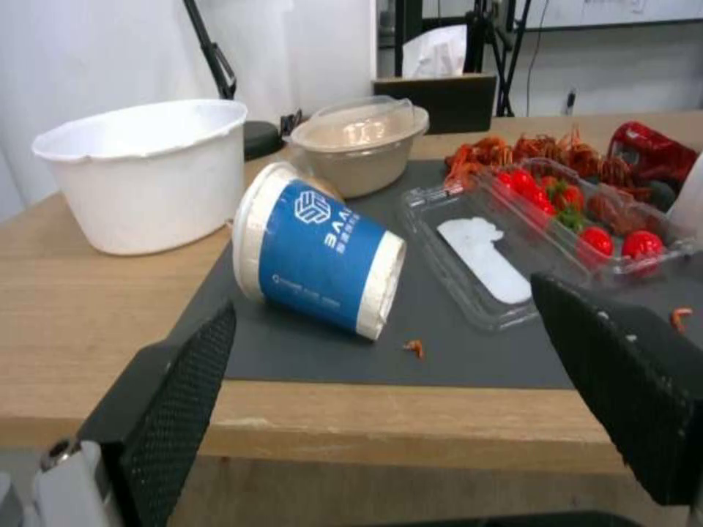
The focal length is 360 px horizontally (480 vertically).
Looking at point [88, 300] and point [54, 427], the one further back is point [88, 300].
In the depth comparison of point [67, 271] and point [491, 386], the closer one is point [491, 386].
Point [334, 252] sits 25.9 cm from the camera.
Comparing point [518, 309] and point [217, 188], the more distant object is point [217, 188].
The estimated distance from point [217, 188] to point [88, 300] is 15.1 cm.
